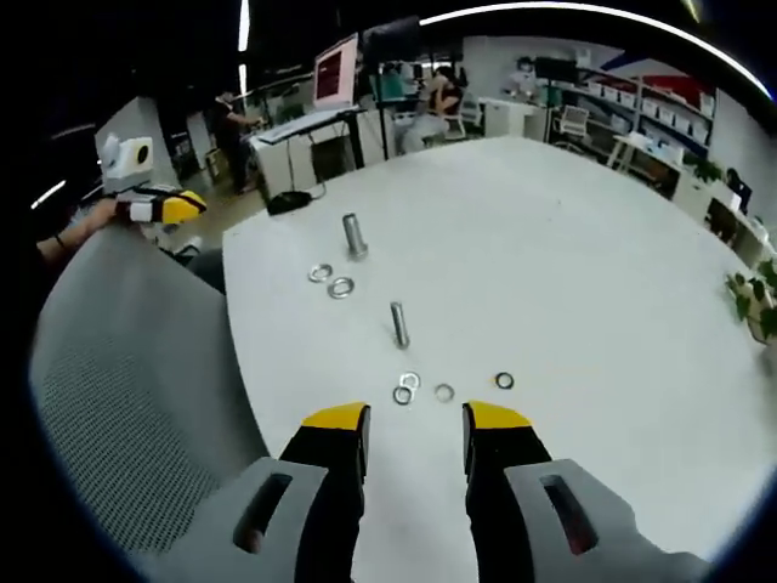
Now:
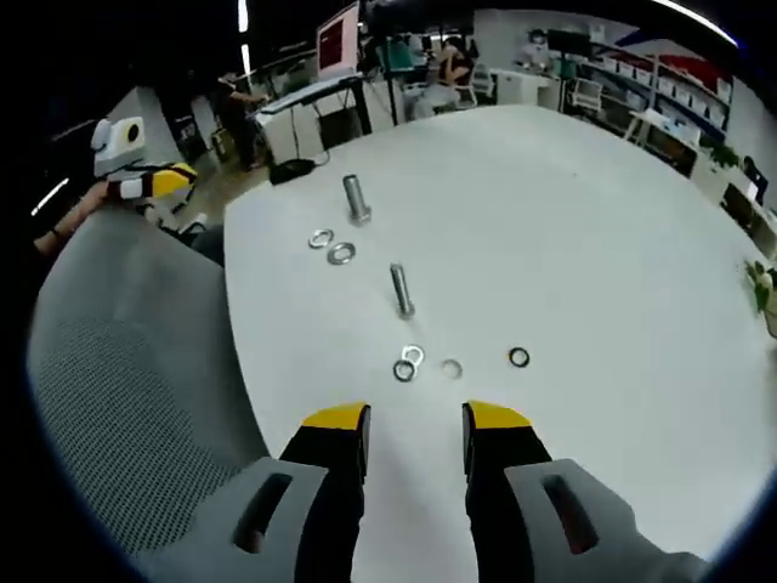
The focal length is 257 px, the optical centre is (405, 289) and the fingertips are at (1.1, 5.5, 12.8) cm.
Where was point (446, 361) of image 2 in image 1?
[440, 386]
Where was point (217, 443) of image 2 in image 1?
[221, 464]
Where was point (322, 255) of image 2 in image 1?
[322, 289]
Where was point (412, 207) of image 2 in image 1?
[406, 244]
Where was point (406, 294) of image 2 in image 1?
[403, 328]
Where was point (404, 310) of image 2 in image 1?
[401, 341]
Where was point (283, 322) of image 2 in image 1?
[287, 351]
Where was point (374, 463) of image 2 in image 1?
[373, 466]
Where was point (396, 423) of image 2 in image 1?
[395, 441]
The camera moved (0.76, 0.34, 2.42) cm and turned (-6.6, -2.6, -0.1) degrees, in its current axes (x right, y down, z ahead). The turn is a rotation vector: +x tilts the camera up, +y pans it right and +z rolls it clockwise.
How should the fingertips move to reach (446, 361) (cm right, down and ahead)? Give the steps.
Match in image 1: (440, 386)
Lens distortion: small
Corrected for the turn = (440, 386) rotated by (6.6, 2.6, 0.1) degrees = (450, 354)
Disparity in y = 354 − 361 = -7 px, too small to triangulate
Estimated depth ≈ 19.8 cm
Right of the camera ≈ 3.3 cm
Down from the camera ≈ 5.8 cm
Offset = (right, down, depth) − fingertips = (3.3, 5.8, 19.8) − (1.1, 5.5, 12.8) = (2.2, 0.3, 7.0) cm
Between the fingers? no
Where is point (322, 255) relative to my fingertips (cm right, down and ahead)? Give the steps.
Match in image 1: (322, 289)
Lens distortion: small
Corrected for the turn = (322, 289) rotated by (6.6, 2.6, 0.1) degrees = (334, 259)
Disparity in x = 334 − 322 = 12 px
Pixels from centre = 334 − 405 = -71 px
Depth = (focal length × move right − pixels from centre × move ahead) / disparity = (257 × 0.76 − (-71) × 2.42) / 12 = (195.32 − (-171.82)) / 12 = 367.14 / 12 = 30.6 cm
Right of the camera ≈ -10.4 cm
Down from the camera ≈ -4.2 cm
Offset = (right, down, depth) − fingertips = (-10.4, -4.2, 30.6) − (1.1, 5.5, 12.8) = (-11.5, -9.7, 17.8) cm
Between the fingers? no
